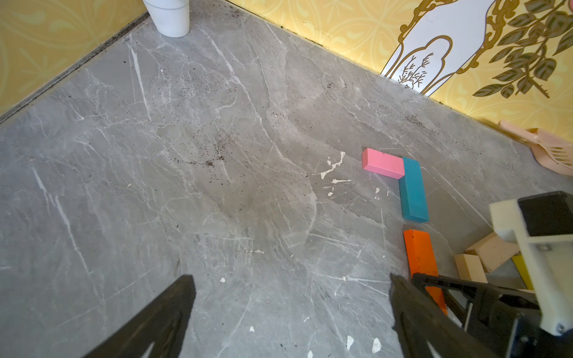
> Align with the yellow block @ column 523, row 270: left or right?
right
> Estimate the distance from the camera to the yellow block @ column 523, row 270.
28 centimetres
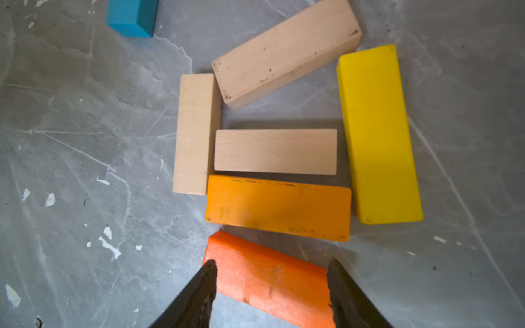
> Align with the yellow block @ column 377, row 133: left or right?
right
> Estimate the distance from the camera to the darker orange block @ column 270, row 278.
11 centimetres
